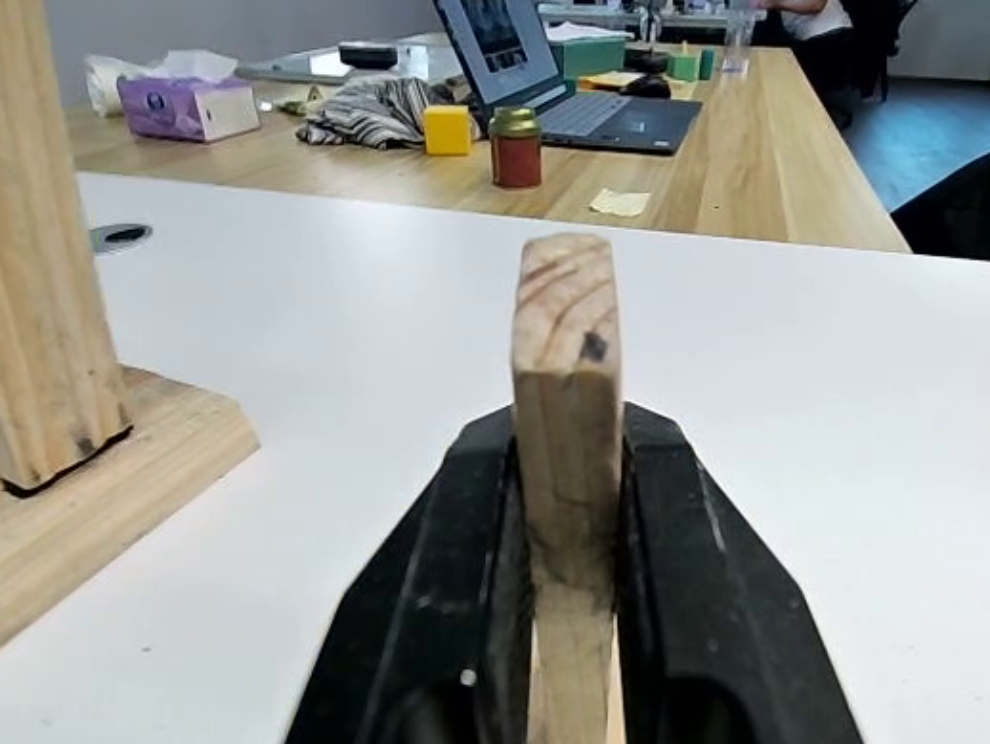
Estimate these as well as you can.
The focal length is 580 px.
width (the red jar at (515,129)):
0.045 m
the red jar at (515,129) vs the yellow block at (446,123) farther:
the yellow block
